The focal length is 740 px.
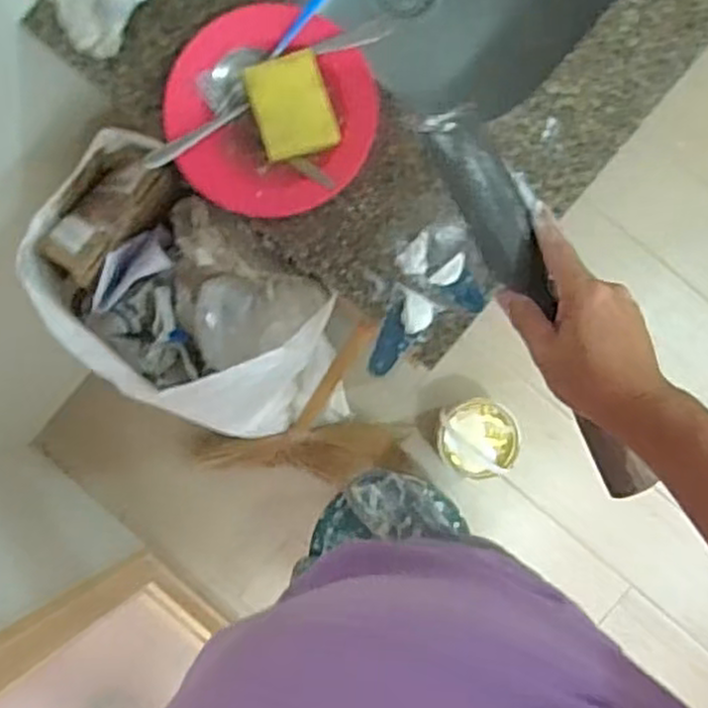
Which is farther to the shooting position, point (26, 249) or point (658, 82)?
point (26, 249)

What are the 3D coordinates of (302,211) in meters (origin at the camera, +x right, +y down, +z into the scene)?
(-0.053, -0.148, 0.788)

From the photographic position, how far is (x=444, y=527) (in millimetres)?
1329

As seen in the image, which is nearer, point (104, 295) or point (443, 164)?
point (443, 164)

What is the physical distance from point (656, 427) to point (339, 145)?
0.460m

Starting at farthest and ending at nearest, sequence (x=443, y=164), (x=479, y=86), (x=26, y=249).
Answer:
(x=479, y=86) > (x=26, y=249) > (x=443, y=164)

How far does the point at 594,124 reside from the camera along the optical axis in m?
0.792

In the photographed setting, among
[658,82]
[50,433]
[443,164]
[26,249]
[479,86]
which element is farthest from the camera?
[50,433]

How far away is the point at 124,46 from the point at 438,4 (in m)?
0.446

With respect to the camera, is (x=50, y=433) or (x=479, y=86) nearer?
(x=479, y=86)

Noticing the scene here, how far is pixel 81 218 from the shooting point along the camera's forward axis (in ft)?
3.078

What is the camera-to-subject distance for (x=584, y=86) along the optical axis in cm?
79.1

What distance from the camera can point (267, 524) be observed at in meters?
1.661

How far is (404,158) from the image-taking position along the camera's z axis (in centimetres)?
80.0

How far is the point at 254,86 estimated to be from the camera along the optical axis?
0.772 metres

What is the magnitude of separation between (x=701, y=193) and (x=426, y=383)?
906 mm

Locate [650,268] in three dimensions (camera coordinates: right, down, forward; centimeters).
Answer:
(65.3, -18.6, 162.9)

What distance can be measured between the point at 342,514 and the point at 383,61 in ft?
2.465

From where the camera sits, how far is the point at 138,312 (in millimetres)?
1011

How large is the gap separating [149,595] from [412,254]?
43.59 inches

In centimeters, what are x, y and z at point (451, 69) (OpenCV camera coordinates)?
(14.0, -40.4, 107.9)

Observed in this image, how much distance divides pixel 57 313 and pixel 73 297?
0.497ft

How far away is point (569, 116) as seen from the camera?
0.791 m
